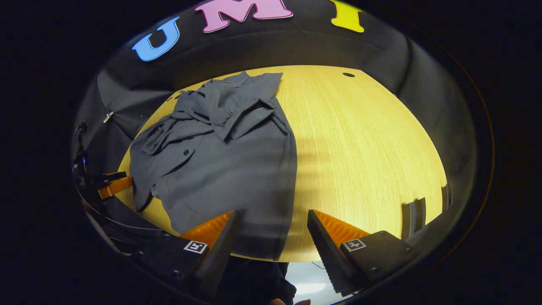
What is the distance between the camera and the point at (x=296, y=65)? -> Around 50.5 centimetres
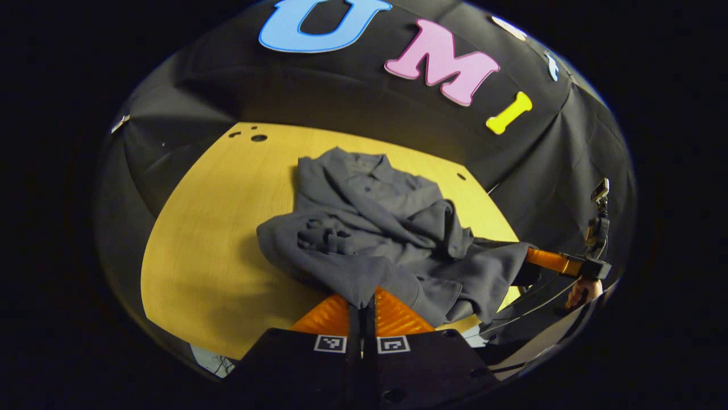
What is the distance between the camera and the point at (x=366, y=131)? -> Around 63.3 centimetres
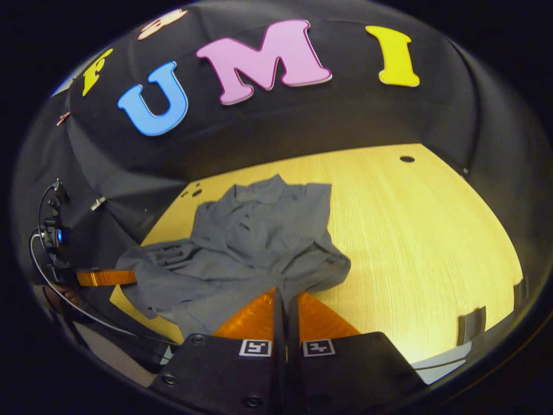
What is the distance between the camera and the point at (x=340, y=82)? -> Around 41.3 centimetres
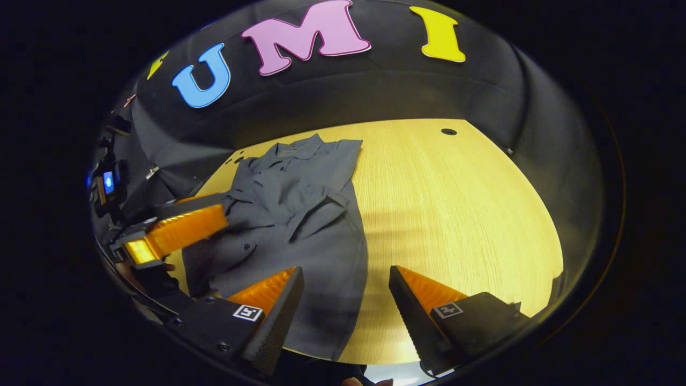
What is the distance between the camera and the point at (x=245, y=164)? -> Around 46.7 centimetres
